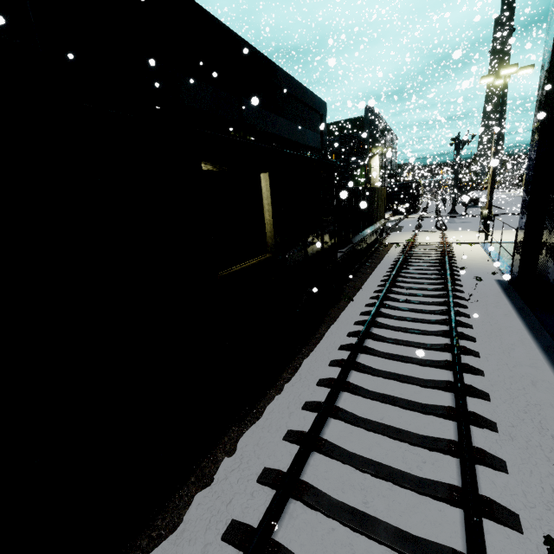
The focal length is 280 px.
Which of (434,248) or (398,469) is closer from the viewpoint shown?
(398,469)

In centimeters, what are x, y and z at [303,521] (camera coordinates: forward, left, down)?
(337, -32, 298)

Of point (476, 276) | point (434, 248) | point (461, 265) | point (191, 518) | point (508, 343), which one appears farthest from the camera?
point (434, 248)

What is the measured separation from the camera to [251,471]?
4117mm

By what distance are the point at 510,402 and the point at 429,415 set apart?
1565 mm

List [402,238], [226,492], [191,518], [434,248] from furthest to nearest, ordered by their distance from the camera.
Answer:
[402,238]
[434,248]
[226,492]
[191,518]

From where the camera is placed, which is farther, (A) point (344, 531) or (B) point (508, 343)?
(B) point (508, 343)

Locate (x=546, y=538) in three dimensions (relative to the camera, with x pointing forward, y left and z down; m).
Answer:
(2.99, -2.91, 2.82)

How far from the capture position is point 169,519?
3.62 metres

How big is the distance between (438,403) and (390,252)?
14560 millimetres

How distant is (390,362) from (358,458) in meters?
2.85

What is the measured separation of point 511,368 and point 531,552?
3.98m

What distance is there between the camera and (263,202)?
11117 millimetres

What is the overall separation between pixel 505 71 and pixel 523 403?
19366 mm

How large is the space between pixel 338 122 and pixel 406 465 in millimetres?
48540

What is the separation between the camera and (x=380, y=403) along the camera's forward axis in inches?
204

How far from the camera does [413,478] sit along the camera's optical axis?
374 centimetres

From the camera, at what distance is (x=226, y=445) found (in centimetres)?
466

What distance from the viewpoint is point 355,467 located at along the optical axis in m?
3.96

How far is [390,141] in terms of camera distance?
53.9 m

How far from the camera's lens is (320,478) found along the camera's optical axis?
3.87m

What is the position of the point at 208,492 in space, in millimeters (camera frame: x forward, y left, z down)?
(3928, 976, 3062)

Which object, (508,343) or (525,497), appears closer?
(525,497)
